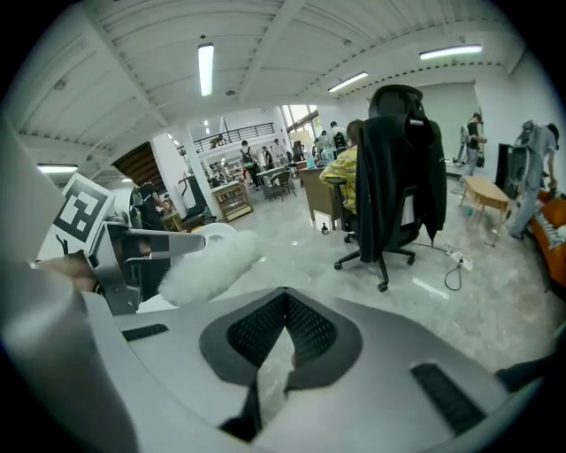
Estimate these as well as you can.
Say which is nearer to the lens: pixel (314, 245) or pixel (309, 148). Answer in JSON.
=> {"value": "pixel (314, 245)"}
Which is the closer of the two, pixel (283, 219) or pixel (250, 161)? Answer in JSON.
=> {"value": "pixel (283, 219)"}
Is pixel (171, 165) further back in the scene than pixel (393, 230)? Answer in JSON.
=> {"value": true}
